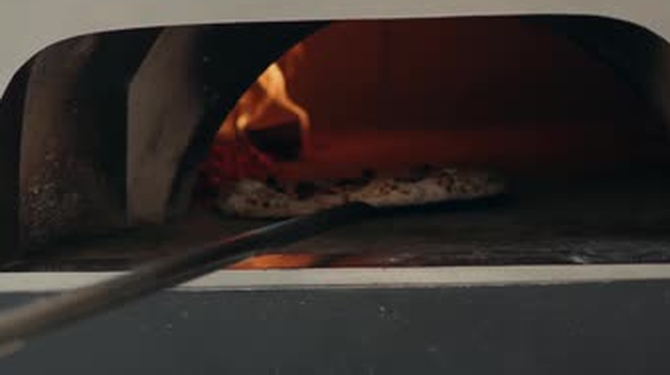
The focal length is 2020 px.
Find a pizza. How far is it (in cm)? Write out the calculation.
Position in the image: (356, 190)
Edge pixels: (218, 202), (504, 182)
Size in pixels = √((504 − 218)² + (202 − 182)²) = 287 px
Actual size ≈ 30.0 cm
Depth = focal length × actual size ÷ size in pixels = 2020 × 30.0 ÷ 287 = 211.1 cm
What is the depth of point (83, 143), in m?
1.942
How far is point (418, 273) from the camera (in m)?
1.650
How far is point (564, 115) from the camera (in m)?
2.891
